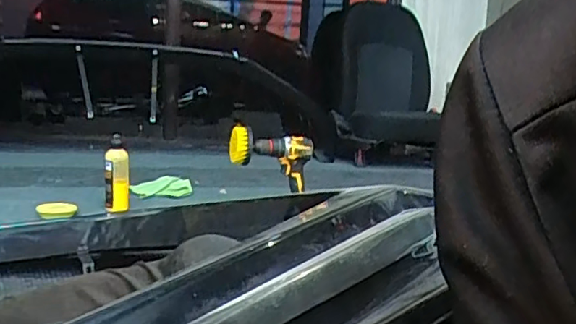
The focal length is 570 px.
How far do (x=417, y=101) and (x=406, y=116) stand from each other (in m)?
0.09

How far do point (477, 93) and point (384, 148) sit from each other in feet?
7.75

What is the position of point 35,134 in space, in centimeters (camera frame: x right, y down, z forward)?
(-111.1, -12.2, 251.3)

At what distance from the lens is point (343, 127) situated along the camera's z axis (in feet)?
8.25

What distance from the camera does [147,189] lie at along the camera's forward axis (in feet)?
5.48

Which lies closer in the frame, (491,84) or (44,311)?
(491,84)

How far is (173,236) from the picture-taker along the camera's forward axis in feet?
3.35

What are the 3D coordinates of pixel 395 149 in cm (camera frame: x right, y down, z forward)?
(48.6, -5.7, 258.7)

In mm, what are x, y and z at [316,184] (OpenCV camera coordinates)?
(106, 84, 2113)

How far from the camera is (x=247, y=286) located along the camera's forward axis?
263 mm

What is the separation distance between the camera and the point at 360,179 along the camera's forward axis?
234.2 centimetres

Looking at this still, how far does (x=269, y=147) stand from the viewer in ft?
4.55

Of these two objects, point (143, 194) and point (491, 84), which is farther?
point (143, 194)

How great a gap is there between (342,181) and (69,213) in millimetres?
1135

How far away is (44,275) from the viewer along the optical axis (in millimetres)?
1061

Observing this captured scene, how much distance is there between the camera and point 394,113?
2586 mm

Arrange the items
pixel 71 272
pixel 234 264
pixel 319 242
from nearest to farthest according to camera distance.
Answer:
1. pixel 234 264
2. pixel 319 242
3. pixel 71 272

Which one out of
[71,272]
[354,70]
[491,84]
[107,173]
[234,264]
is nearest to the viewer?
[491,84]

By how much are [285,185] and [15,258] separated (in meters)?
1.06

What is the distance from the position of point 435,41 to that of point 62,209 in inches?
78.90

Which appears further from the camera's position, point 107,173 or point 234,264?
point 107,173

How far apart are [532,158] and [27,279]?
103.9cm

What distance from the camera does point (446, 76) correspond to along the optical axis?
277.0cm
